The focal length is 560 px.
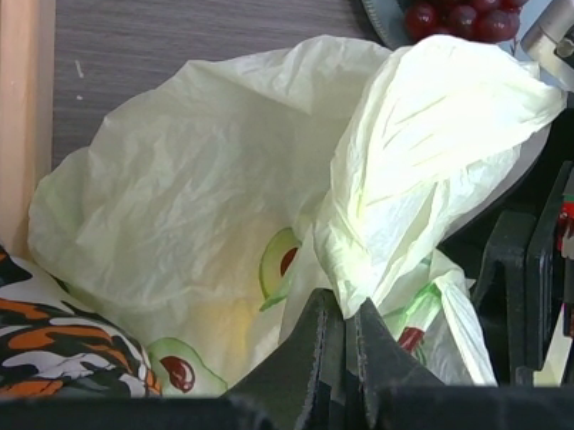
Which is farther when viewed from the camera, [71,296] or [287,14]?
[287,14]

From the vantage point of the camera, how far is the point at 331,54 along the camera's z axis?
180mm

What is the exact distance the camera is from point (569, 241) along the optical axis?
6.53 inches

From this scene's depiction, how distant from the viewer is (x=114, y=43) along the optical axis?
36.1 cm

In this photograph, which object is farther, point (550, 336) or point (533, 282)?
point (550, 336)

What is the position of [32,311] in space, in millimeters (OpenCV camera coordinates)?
(-117, 45, 271)

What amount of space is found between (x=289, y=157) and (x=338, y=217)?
7.7 cm

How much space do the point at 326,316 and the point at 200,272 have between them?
0.430 ft

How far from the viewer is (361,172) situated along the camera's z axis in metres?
0.134

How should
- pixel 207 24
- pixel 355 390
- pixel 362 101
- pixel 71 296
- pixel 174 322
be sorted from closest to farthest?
1. pixel 355 390
2. pixel 362 101
3. pixel 174 322
4. pixel 71 296
5. pixel 207 24

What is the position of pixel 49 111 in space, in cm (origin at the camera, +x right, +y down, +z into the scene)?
(-13.4, -5.8, 33.7)

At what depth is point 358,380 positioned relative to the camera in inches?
3.32

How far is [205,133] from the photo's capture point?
0.742 ft

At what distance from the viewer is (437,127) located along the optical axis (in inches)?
5.73

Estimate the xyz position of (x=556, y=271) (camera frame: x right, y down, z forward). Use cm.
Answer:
(9.0, 1.9, 17.8)

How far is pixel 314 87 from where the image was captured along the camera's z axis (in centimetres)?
18.4

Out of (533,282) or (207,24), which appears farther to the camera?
(207,24)

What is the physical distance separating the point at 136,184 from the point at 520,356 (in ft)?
0.551

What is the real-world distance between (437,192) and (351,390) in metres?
0.085

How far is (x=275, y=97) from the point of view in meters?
0.193

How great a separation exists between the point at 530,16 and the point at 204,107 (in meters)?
0.311

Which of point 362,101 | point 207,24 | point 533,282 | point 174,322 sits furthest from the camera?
point 207,24

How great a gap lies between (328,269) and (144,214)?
136mm
